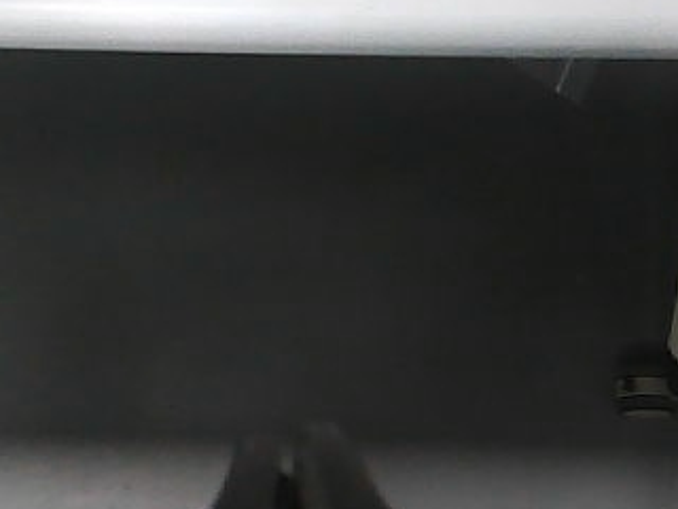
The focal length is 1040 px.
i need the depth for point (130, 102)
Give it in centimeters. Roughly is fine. 116 centimeters
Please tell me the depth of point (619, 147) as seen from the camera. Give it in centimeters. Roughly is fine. 118 centimeters
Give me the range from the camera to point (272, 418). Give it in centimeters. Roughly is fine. 107 centimeters
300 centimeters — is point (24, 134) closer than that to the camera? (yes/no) yes
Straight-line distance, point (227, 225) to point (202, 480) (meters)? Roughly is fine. 0.27 meters
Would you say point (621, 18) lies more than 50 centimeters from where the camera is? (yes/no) no
